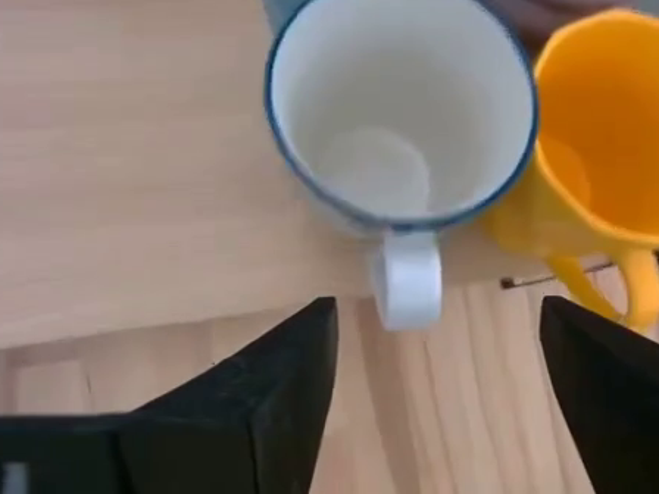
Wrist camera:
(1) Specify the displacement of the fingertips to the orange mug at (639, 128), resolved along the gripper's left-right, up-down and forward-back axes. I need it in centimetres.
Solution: Right: 10 cm, up: 2 cm, forward: 12 cm
